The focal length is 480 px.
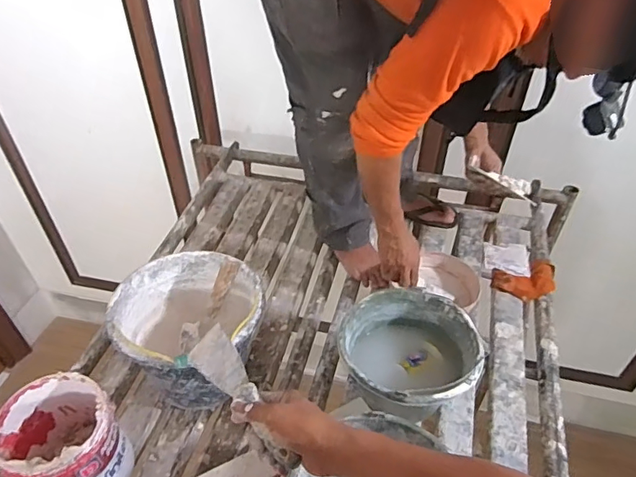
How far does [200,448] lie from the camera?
89.6cm

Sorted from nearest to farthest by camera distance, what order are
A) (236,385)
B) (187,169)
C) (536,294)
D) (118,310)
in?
(236,385), (118,310), (536,294), (187,169)

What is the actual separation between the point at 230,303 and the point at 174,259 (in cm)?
14.5

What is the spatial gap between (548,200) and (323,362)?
2.893 ft

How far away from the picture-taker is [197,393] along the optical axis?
0.87 meters

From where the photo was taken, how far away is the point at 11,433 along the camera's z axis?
0.74 meters

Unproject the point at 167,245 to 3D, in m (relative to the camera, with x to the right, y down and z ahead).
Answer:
(-0.420, 0.020, 1.311)

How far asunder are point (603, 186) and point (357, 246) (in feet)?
4.39

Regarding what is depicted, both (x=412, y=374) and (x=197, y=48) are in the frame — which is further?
(x=197, y=48)

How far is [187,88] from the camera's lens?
184.8 cm

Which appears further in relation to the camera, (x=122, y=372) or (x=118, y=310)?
(x=122, y=372)

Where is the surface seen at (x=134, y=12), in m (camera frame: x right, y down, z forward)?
(-0.630, -0.769, 1.666)

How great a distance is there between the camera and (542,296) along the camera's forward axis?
114.3 cm

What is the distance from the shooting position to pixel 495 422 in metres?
0.92

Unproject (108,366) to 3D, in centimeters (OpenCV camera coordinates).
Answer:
(-45.5, 27.8, 100.0)

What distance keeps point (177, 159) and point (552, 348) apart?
154.3 cm

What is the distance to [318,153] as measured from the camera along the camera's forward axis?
1.07 meters

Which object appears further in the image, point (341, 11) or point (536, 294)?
point (536, 294)

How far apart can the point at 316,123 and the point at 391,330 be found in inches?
17.80

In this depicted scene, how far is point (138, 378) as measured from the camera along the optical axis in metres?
0.98

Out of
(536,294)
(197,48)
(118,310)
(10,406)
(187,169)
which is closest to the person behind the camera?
(10,406)

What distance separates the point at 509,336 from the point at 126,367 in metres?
0.83

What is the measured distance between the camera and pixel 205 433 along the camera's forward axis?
911 millimetres
